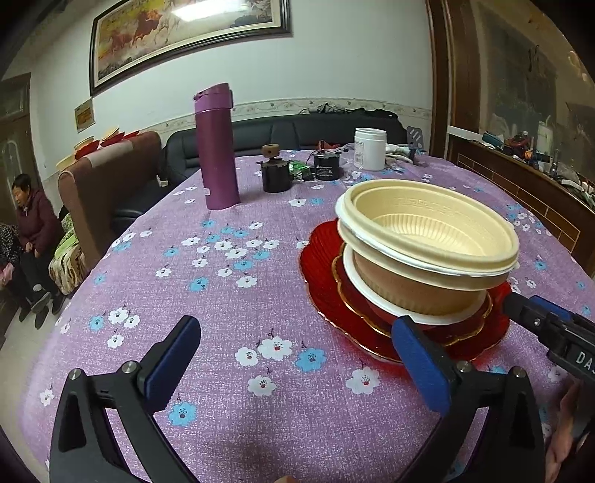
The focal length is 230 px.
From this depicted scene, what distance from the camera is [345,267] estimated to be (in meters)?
0.17

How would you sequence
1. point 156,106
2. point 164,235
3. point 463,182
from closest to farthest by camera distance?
point 164,235, point 463,182, point 156,106

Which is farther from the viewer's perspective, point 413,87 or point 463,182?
point 413,87

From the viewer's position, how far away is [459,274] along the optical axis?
93 millimetres

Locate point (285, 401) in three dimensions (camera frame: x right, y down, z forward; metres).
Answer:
(-0.008, 0.103, 0.130)

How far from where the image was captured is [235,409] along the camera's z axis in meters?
0.12

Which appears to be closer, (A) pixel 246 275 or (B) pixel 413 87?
(A) pixel 246 275

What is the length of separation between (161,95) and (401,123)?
2.02 m

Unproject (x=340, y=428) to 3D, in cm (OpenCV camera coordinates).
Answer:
(2.8, 11.5, 11.1)

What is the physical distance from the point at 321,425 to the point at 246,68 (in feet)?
6.36

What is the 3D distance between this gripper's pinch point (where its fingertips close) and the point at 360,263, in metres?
0.06

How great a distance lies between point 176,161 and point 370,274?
1676 millimetres

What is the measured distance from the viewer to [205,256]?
0.28m

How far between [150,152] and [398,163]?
5.589 ft

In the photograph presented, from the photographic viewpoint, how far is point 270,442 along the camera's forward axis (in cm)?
10.4

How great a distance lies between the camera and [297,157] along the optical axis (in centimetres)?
63.9

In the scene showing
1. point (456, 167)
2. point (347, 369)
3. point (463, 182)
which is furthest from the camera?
point (456, 167)

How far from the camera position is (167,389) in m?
0.07

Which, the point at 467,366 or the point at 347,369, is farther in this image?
the point at 347,369

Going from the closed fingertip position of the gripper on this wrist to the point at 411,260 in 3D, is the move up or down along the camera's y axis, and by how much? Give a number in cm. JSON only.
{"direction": "up", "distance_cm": 2.9}

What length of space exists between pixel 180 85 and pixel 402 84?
1.81m

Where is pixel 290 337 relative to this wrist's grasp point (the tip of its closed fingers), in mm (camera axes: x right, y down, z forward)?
(-5, 38, 49)

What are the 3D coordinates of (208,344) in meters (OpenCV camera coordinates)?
(-0.075, 0.080, 0.171)

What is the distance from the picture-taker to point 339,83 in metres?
1.40

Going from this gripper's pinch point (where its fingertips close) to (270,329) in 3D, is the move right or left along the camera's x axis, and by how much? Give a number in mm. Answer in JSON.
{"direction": "left", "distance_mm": 22}

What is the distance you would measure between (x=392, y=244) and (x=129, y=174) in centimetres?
165.3

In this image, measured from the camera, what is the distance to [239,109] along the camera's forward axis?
147.7 centimetres
